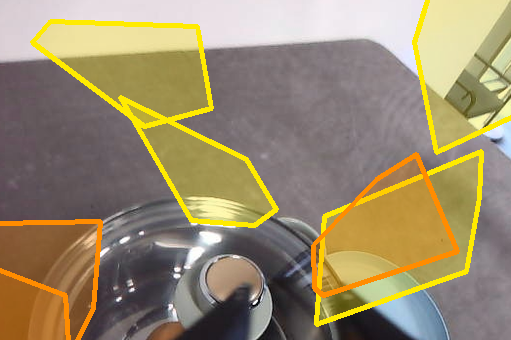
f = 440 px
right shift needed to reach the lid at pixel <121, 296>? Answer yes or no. no
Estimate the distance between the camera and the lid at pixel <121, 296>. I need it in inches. ~14.4 inches
